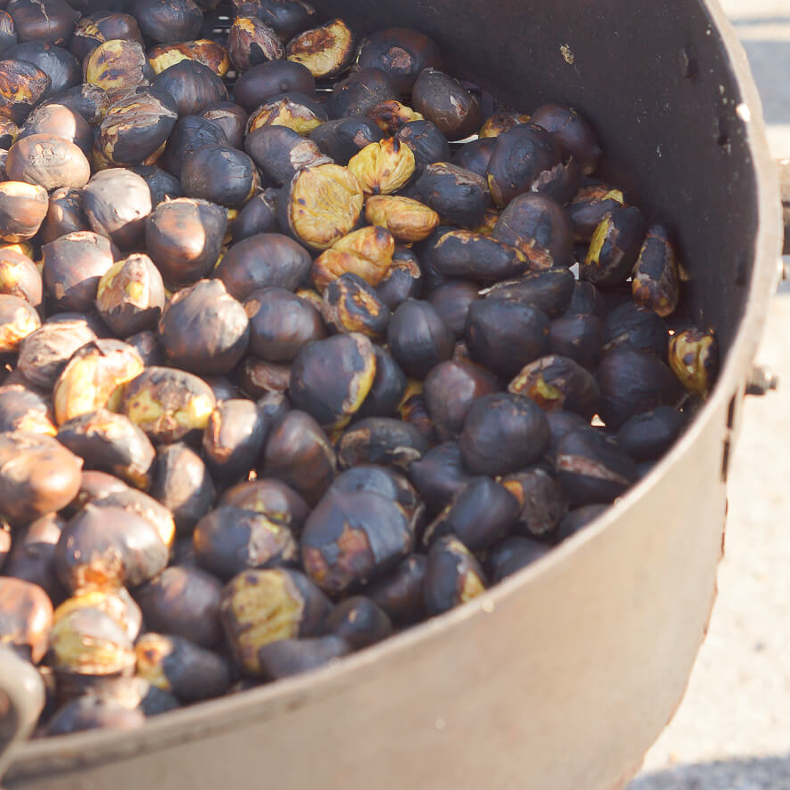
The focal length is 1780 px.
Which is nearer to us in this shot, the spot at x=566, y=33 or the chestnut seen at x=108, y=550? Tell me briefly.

The chestnut seen at x=108, y=550, I think.

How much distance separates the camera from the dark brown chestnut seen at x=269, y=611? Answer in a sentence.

That's 509 millimetres.

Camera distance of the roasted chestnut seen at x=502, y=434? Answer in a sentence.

I'd say 543 millimetres.

